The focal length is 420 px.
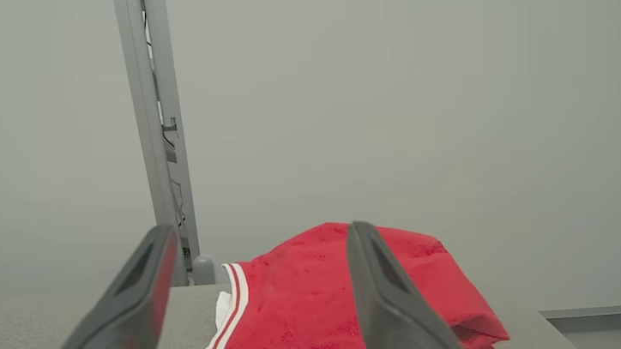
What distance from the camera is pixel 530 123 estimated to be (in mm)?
725

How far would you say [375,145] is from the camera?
72.4 centimetres

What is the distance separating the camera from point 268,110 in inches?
26.87

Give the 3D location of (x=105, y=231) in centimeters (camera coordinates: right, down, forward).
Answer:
(-36.1, 10.2, 71.7)

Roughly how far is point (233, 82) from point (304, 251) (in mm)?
380

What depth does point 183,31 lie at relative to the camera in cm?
61.9

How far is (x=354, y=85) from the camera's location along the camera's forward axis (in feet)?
2.225

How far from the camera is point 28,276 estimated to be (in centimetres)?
72.1

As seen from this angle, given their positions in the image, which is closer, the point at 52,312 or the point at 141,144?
the point at 52,312

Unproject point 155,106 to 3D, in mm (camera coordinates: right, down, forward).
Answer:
(-248, -110, 657)

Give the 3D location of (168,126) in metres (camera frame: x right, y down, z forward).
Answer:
(-0.233, -0.080, 0.676)

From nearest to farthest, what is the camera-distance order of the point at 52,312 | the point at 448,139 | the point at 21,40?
the point at 52,312 → the point at 21,40 → the point at 448,139

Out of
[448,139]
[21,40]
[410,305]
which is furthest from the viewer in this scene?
[448,139]

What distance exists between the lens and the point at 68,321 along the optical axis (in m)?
0.393

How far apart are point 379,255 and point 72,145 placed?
69.5 centimetres

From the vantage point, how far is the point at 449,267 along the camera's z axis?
327 millimetres

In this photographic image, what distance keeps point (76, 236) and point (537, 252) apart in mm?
837

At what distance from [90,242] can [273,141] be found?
37.3cm

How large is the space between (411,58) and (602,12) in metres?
0.278

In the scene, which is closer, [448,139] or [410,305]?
[410,305]

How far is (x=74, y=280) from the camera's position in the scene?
0.731 m

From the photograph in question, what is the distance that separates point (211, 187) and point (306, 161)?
17.2 cm

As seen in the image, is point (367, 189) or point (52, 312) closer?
point (52, 312)
